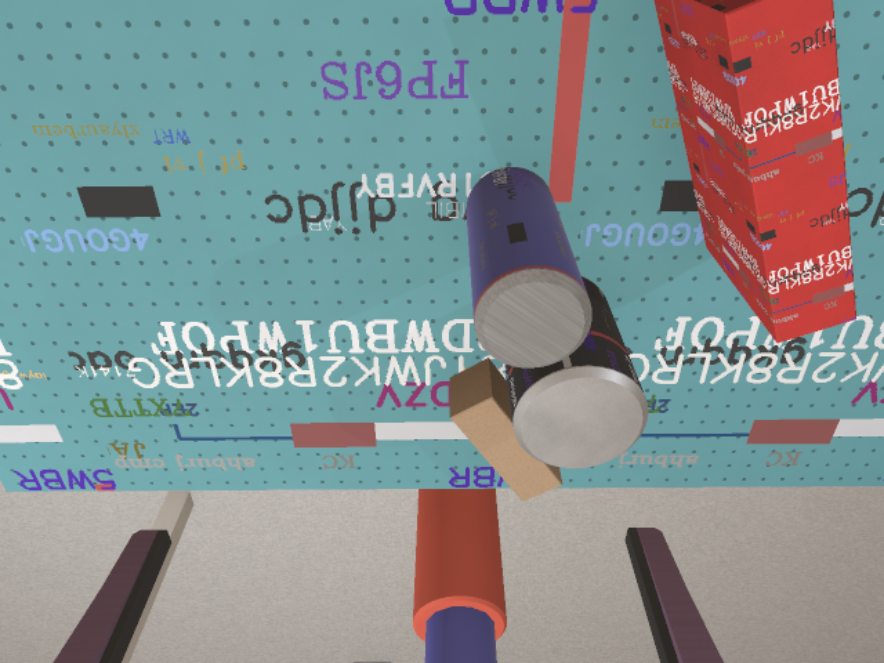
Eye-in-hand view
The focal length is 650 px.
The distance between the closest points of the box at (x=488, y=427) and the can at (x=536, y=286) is 8.9 centimetres.
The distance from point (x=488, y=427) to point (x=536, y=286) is 18.5 centimetres.
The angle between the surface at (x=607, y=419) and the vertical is 90°.
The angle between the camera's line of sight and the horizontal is 56°.
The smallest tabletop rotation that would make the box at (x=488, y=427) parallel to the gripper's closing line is 57°.
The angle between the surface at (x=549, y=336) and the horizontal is 0°.
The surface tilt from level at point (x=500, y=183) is 90°.
